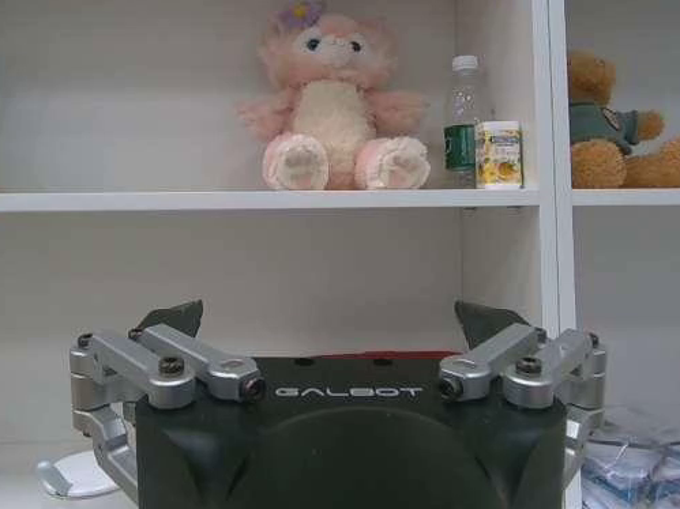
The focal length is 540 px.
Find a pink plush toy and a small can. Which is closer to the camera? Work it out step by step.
Pink plush toy: at (330, 63), depth ≈ 68.5 cm
Small can: at (499, 138), depth ≈ 60.9 cm
Comparison: 60.9 < 68.5
Closer: small can
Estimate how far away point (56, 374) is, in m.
0.76
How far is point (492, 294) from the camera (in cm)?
69.4
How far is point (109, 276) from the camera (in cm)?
77.2
